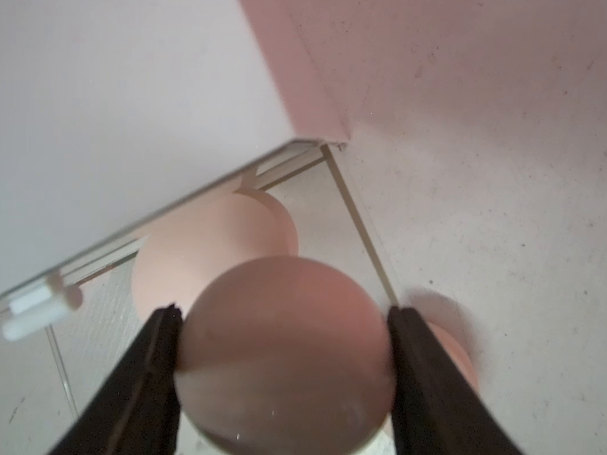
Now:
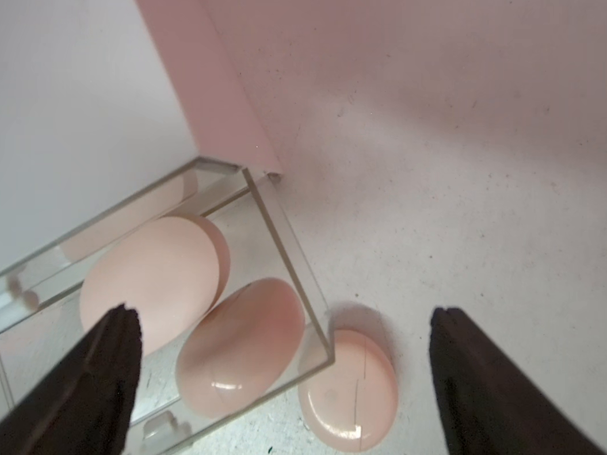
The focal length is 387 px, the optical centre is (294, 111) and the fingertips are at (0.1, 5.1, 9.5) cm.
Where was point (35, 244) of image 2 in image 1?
[76, 245]
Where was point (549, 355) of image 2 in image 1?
out of view
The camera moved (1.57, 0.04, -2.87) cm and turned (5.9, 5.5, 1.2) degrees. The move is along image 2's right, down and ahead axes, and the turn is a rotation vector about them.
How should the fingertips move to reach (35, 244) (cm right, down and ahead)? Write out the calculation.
In image 1: (76, 245)
Lens distortion: small
Corrected for the turn = (76, 245) rotated by (-5.9, -5.5, -1.2) degrees = (16, 307)
Shift in y = 307 - 244 = 63 px
Pixels from centre = 307 - 111 = 196 px
Depth = (focal length · move down - pixels from centre · move ahead) / shift = (387 · 0.04 - 196 · (-2.87)) / 63 = (15.48 - (-562.52)) / 63 = 578 / 63 = 9.2 cm
Right of the camera ≈ -6.1 cm
Down from the camera ≈ 2.9 cm
Offset = (right, down, depth) - fingertips = (-6.1, 2.9, 9.2) - (0.1, 5.1, 9.5) = (-6.2, -2.2, -0.3) cm
Between the fingers? no
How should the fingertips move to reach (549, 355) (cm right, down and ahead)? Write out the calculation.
In image 1: out of view, so can't triangulate
Depth by eye ≈ 19.7 cm
Right of the camera ≈ 13.1 cm
Down from the camera ≈ 11.6 cm
Offset = (right, down, depth) - fingertips = (13.1, 11.6, 19.7) - (0.1, 5.1, 9.5) = (13.0, 6.5, 10.2) cm
Between the fingers? no
